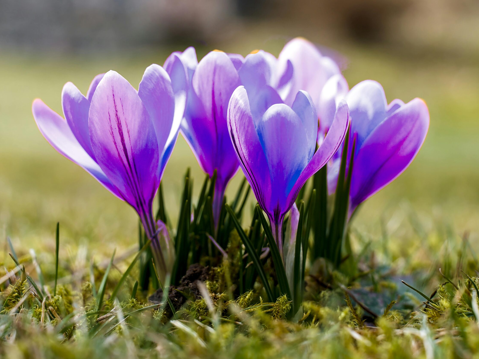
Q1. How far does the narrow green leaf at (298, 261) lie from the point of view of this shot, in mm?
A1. 198

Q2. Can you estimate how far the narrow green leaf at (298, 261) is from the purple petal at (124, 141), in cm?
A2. 6.1

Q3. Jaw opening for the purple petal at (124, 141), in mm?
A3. 18

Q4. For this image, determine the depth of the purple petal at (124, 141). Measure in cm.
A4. 19.0

